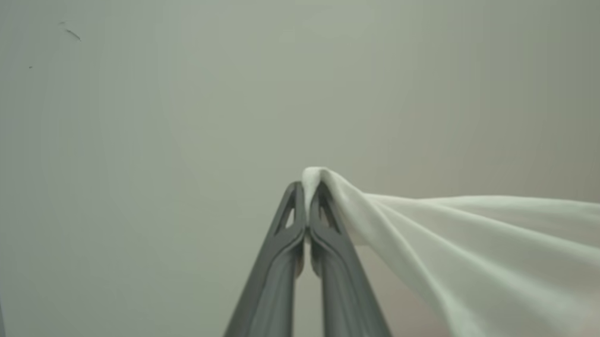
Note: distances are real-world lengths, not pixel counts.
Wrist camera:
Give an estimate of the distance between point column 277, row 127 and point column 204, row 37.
12 centimetres

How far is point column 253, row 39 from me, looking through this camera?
31 centimetres

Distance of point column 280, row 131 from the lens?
33 centimetres

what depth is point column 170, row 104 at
31 centimetres

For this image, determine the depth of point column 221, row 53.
31 centimetres

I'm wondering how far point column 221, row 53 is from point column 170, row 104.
8 centimetres

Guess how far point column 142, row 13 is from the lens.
29 centimetres

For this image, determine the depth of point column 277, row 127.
33 centimetres

